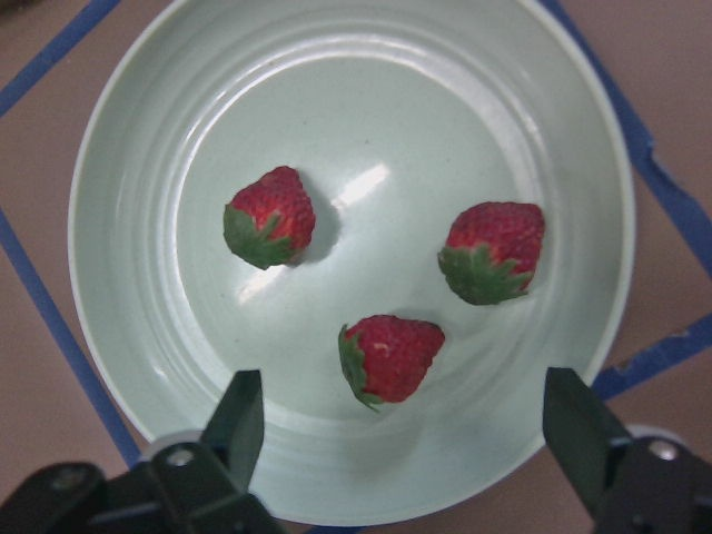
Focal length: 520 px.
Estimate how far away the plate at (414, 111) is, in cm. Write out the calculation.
Physical span ~ 19.3 cm
Opposite edges: (70, 262), (631, 262)
Span in the image = 631 - 70 = 561 px
Depth = focal length * physical span / span in the image = 520 * 19.3 / 561 = 17.9 cm
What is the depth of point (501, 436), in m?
0.168
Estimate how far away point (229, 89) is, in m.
0.193
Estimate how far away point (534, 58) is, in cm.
15.9
